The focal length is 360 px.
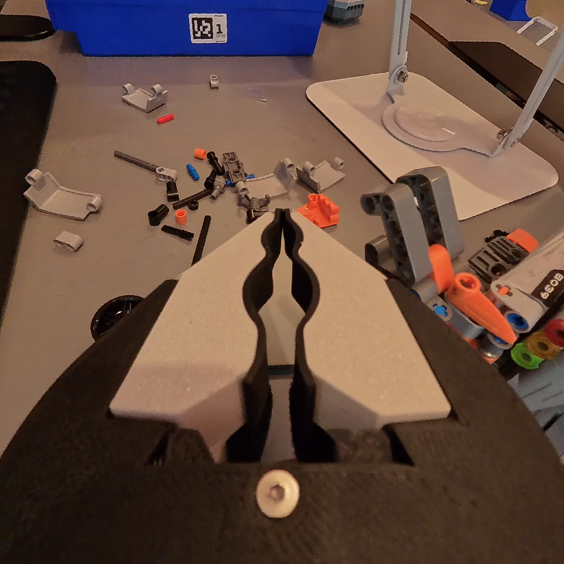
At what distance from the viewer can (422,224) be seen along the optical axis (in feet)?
0.356

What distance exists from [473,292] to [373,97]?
0.342m

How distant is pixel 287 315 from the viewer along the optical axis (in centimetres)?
21.6

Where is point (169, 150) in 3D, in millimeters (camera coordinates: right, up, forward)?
(-95, 113, 292)

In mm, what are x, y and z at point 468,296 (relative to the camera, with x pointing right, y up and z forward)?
(56, -3, 108)

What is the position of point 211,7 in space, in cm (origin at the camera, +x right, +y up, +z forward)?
(-7.3, 28.9, 34.7)

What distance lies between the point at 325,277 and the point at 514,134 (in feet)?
1.012

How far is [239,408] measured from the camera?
74 mm

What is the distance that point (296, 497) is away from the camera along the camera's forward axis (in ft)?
0.177

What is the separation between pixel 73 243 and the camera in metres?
0.220

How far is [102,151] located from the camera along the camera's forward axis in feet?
0.923

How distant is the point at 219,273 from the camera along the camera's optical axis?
9.7 cm

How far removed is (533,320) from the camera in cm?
10.4

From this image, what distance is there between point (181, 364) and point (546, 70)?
319mm

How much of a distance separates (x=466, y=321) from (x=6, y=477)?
0.114m

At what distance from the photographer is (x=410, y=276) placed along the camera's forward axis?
0.372 feet

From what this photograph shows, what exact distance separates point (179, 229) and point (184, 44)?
10.66 inches
